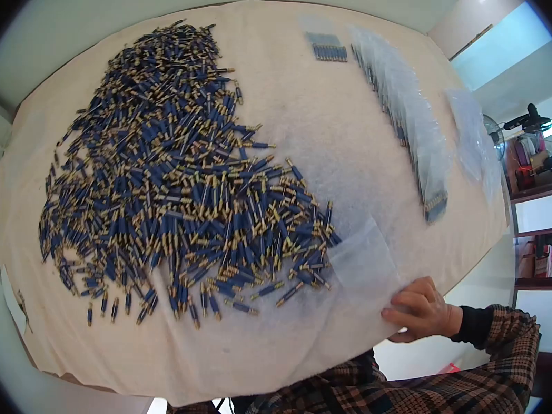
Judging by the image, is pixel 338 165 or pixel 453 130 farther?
pixel 453 130

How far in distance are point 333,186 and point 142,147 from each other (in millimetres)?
239

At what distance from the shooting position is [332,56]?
28.7cm

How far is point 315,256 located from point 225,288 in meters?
0.106

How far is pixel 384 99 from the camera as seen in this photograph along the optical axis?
27.6 centimetres

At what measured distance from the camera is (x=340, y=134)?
0.266 m

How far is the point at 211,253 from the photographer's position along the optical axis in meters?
0.212

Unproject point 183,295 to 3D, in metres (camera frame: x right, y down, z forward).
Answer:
(-0.102, 0.096, 0.202)

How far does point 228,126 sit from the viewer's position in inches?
9.25

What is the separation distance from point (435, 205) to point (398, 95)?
175 millimetres

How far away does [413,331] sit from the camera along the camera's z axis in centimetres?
21.7

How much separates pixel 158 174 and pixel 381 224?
271 mm

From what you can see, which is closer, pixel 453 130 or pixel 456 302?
pixel 456 302

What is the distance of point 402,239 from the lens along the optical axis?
0.826 ft

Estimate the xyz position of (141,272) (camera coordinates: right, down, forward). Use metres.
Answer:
(-0.150, 0.073, 0.194)

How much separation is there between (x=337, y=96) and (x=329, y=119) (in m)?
0.050

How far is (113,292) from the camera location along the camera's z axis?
186 mm

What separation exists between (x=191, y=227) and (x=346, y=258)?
171mm

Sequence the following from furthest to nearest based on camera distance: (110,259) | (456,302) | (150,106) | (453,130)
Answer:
1. (453,130)
2. (456,302)
3. (150,106)
4. (110,259)

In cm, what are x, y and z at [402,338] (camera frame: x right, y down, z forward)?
(19.0, 19.6, 23.1)

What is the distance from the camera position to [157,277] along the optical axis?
193 millimetres

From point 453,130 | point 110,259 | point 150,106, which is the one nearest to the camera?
point 110,259
